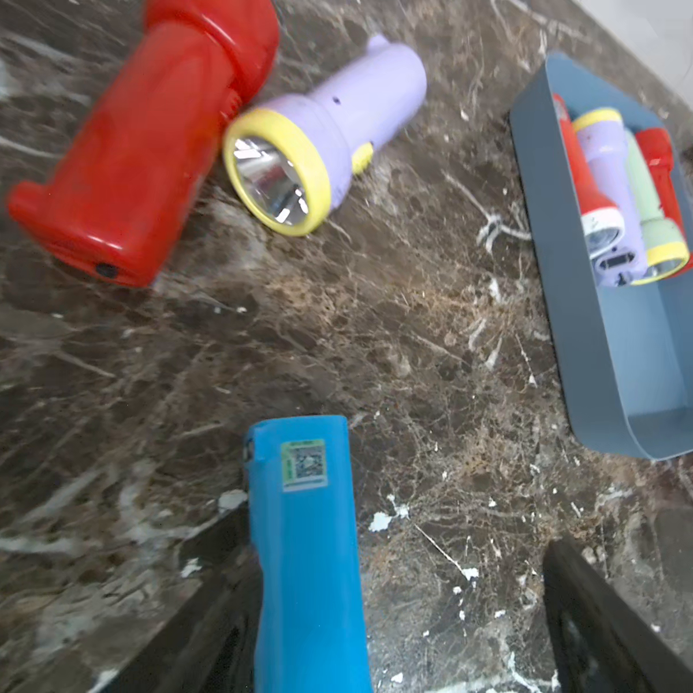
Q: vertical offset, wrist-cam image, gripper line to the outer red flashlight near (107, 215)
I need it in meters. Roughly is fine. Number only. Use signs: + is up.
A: 0.07
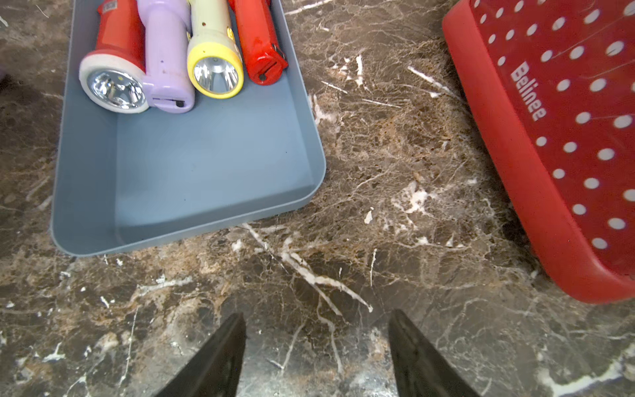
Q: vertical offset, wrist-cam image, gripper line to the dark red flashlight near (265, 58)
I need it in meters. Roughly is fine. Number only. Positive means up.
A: 0.10
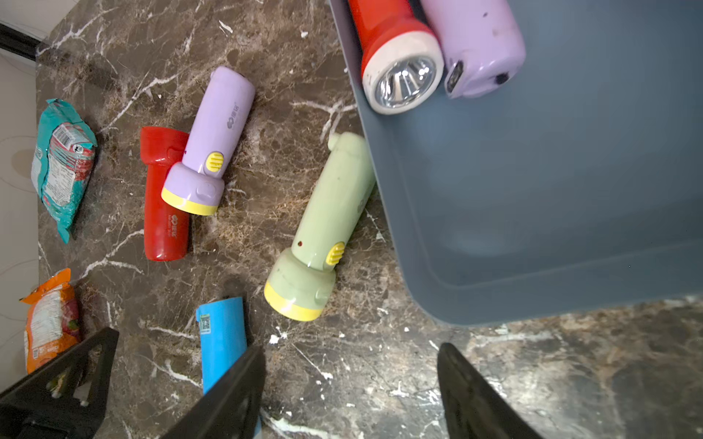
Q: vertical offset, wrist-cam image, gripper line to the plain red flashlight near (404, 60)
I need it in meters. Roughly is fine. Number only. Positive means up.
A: 0.10
